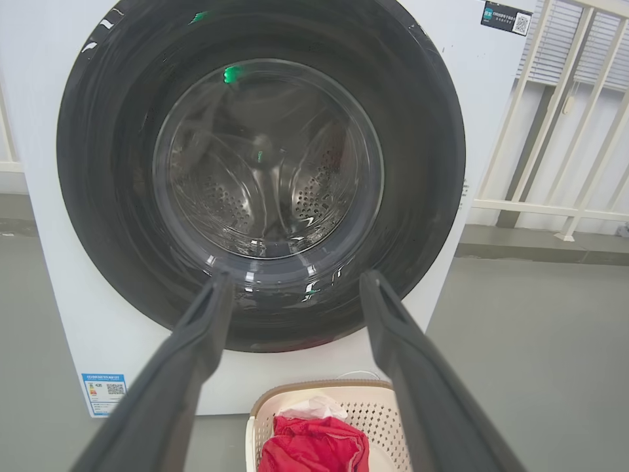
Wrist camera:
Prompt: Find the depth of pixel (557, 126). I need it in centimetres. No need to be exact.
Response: Approx. 140 centimetres

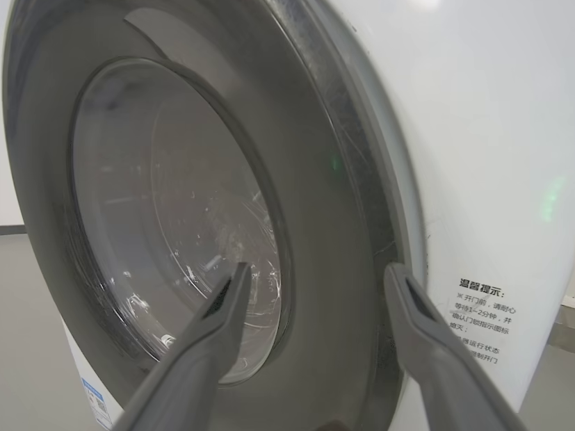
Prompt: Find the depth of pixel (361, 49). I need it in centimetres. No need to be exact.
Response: Approx. 19 centimetres

